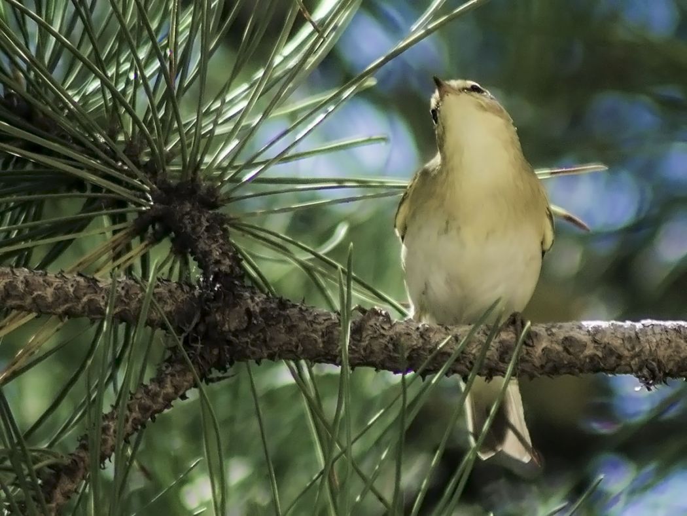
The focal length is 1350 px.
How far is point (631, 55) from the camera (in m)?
0.368
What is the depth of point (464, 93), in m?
0.367
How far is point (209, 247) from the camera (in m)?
0.276
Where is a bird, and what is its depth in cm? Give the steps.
Pixel: (477, 241)
Edges: (463, 79), (493, 453)
Apparent size = sqrt((493 - 463)^2 + (453 - 79)^2) = 375 px
Real size ≈ 10.7 cm
Depth = focal length * real size / apparent size = 1350 * 10.7 / 375 = 38.5 cm
